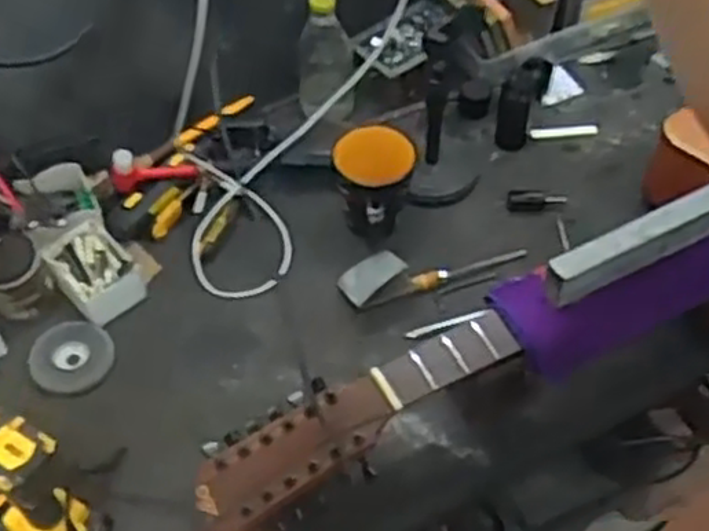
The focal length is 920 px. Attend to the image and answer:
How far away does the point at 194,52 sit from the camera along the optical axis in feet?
3.395

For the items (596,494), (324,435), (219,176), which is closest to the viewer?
(324,435)

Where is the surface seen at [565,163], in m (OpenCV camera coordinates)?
(0.255, -0.123, 1.160)

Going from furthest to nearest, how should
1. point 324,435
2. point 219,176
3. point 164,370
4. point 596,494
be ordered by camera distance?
point 596,494 > point 219,176 > point 164,370 > point 324,435

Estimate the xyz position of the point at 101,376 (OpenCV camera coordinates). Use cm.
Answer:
(-27.3, 11.9, 97.5)

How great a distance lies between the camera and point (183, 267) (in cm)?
106.3

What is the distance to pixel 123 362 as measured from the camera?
0.990 m

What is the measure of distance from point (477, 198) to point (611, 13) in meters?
0.341

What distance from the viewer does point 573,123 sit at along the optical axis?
1213 mm

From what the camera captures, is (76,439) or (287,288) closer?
(76,439)

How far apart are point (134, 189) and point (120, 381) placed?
0.250 meters

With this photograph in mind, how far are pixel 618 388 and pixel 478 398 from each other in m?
0.178

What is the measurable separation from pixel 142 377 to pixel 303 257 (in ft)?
0.792

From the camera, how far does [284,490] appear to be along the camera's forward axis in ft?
2.753

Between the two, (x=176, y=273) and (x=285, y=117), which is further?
(x=285, y=117)

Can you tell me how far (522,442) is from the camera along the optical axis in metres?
0.946

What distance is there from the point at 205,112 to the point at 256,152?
91 mm

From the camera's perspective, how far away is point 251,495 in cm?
84.4

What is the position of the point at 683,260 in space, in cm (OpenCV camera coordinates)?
(31.2, -0.3, 90.6)

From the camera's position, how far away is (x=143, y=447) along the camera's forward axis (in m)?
0.919

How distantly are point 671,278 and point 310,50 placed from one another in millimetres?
504

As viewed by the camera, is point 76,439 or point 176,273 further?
point 176,273

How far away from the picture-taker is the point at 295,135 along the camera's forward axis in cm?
114.4
